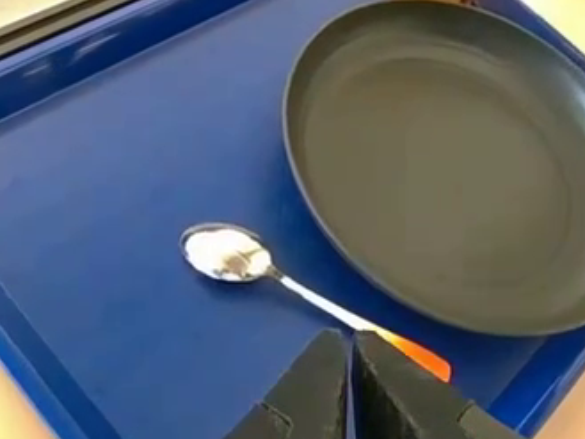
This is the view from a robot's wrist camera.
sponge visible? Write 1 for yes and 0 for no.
0
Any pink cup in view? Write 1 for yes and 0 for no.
0
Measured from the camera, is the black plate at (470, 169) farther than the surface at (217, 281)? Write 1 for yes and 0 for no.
1
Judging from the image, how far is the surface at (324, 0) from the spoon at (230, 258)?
Approximately 23.5 cm.
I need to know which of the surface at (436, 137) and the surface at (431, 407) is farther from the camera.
The surface at (436, 137) is farther.
